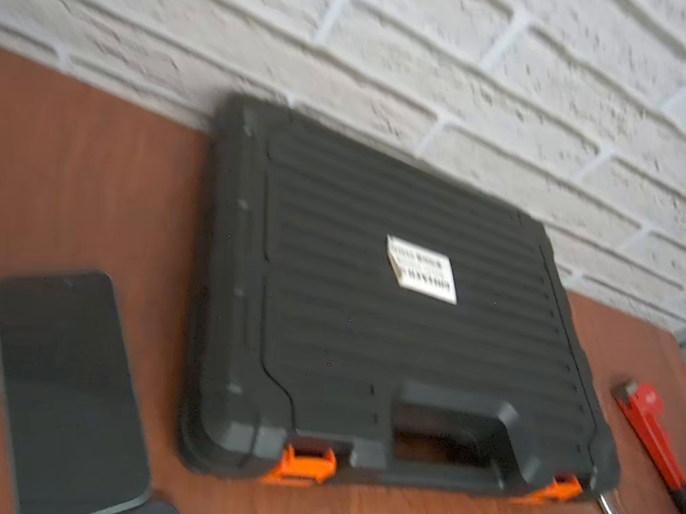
Where along the depth axis is the surface at column 235, row 433, counting from the camera?
A: 37.0 cm
B: 56.4 cm
C: 15.9 cm
D: 24.2 cm
Answer: D
Given the surface at column 131, row 280 and the surface at column 562, row 62, return the one closer to the camera.
A: the surface at column 562, row 62
B: the surface at column 131, row 280
Answer: B
Tell me the distance between the surface at column 583, row 61 and the surface at column 100, row 372.
A: 204.2 cm
B: 44.4 cm
C: 95.2 cm
Answer: B
Estimate the distance that separates the surface at column 125, row 103 and the surface at column 562, row 62.
A: 38.4 cm
B: 66.8 cm
C: 22.1 cm
Answer: A
